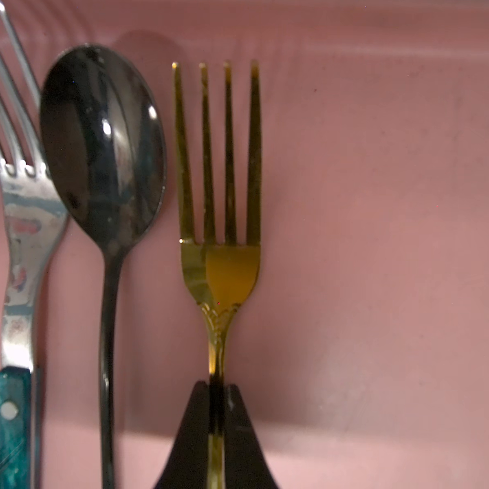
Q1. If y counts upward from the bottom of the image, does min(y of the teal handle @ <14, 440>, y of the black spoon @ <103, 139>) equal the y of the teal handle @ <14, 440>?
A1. yes

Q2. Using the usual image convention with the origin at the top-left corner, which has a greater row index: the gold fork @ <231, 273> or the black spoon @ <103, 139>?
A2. the gold fork

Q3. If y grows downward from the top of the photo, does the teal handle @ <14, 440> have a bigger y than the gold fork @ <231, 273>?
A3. yes

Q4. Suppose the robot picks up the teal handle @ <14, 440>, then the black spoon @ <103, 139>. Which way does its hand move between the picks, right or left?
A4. right

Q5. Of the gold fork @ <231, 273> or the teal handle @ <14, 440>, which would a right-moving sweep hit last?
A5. the gold fork

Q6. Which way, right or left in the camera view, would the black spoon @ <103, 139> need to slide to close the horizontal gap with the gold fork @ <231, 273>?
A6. right

